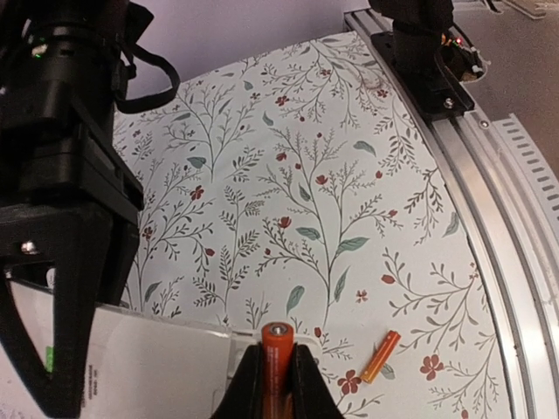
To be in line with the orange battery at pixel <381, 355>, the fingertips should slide 3.0 inches right.
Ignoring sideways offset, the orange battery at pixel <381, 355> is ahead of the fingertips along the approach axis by 2.5 inches.
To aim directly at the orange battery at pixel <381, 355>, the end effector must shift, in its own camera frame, down.
